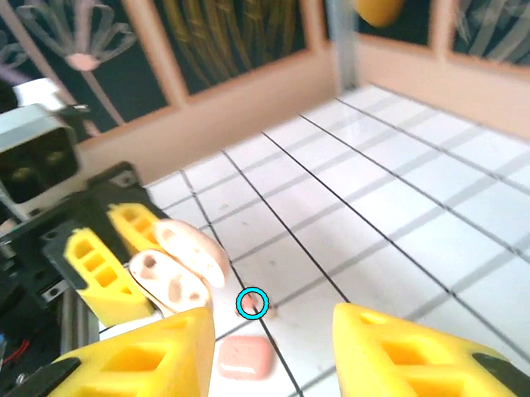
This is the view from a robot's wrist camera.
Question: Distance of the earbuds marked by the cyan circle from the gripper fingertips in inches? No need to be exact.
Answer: 13in.

